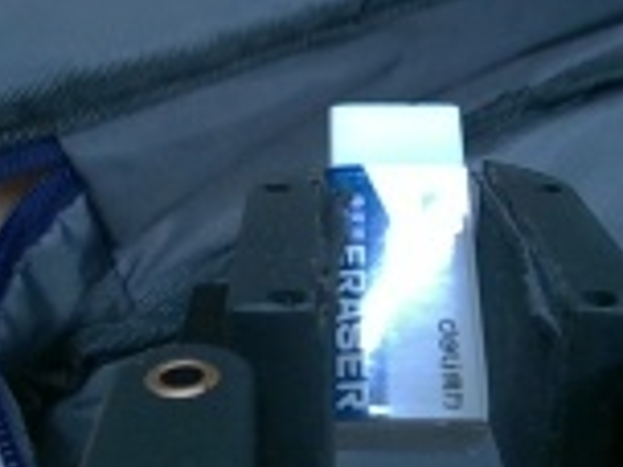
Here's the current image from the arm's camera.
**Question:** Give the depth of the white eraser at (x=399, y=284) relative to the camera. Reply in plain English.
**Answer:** Around 9.7 centimeters.

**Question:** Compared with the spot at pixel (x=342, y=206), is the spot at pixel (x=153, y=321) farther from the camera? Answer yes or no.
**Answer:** Yes.

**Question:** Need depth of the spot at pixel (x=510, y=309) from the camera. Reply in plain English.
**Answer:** About 8.7 centimeters from the camera.

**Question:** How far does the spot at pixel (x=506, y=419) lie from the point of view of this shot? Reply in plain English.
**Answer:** I'd say 8.8 centimeters.

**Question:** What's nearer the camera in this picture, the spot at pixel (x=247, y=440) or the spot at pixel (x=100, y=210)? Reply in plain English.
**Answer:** The spot at pixel (x=247, y=440), by the look of it.

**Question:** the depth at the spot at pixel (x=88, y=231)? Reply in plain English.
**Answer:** 16.2 centimeters, roughly.

